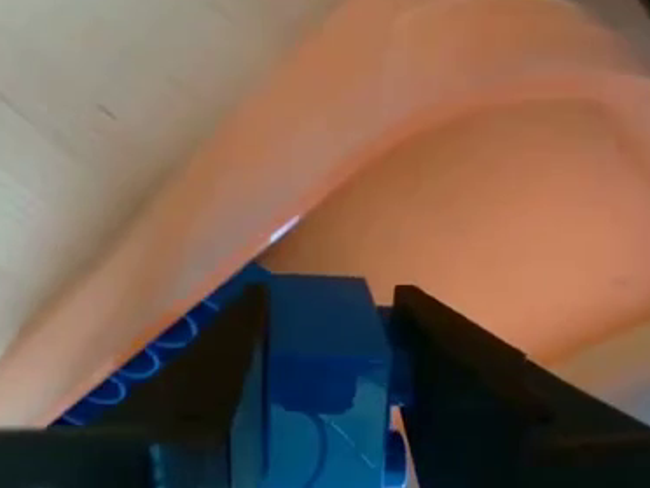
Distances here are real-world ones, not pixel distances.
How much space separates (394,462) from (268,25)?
7.8cm

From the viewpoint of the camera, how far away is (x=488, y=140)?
0.415 ft

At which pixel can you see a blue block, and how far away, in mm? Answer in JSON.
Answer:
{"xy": [322, 389], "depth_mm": 85}

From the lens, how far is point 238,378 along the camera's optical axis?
0.07m

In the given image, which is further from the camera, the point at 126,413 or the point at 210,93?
the point at 210,93

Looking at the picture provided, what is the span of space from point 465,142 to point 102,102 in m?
0.08

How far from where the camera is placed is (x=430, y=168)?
0.424 ft

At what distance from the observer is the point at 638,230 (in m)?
0.14

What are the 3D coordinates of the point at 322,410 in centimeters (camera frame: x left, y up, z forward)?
(0.1, -2.5, 8.6)

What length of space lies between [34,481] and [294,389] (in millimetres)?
53

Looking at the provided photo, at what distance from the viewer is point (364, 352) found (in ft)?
0.28

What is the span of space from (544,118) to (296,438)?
0.277 feet

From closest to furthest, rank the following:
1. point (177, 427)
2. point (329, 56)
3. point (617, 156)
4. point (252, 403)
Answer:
point (177, 427)
point (252, 403)
point (329, 56)
point (617, 156)

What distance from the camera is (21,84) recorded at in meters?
0.11

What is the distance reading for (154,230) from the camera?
0.436 feet

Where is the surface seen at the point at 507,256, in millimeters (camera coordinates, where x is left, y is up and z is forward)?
(-45, -3, 146)

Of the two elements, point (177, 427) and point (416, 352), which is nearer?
point (177, 427)

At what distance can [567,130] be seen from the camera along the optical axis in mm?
125
